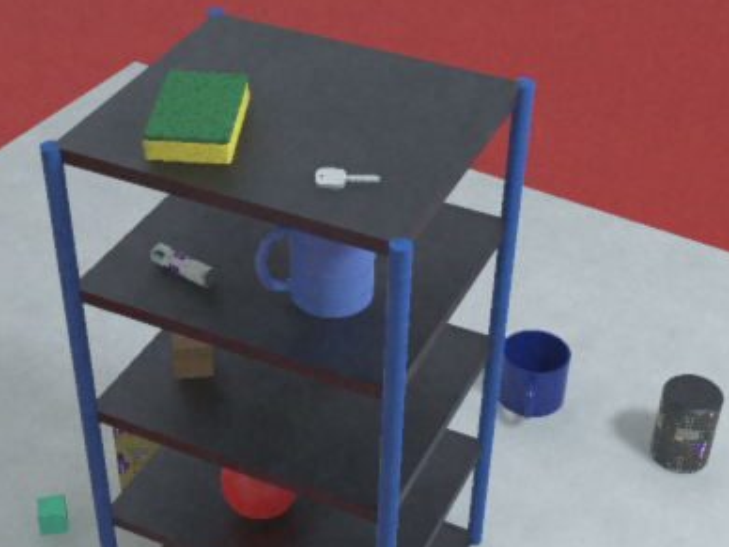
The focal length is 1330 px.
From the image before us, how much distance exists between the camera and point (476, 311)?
6.382ft

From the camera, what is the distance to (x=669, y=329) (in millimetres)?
1920

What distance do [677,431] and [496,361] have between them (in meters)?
0.356

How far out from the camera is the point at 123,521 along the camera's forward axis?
1381 mm

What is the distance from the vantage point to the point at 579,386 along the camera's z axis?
1818 mm

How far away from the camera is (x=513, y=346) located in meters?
1.797

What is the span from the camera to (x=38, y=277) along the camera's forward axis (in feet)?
6.520

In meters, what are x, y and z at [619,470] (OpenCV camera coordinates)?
(0.323, 0.251, 1.689)

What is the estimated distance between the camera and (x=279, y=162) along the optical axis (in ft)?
3.619

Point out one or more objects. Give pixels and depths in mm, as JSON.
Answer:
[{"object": "mug", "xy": [534, 388], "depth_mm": 1714}, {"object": "cube", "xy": [192, 358], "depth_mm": 1322}, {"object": "can", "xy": [686, 423], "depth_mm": 1634}]

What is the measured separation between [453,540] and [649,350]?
47.8 cm

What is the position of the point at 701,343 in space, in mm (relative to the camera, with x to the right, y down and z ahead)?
(478, 99, 1898)

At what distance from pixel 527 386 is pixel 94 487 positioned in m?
0.626

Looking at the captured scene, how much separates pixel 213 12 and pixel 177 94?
214 mm

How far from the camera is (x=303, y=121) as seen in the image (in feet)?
3.798
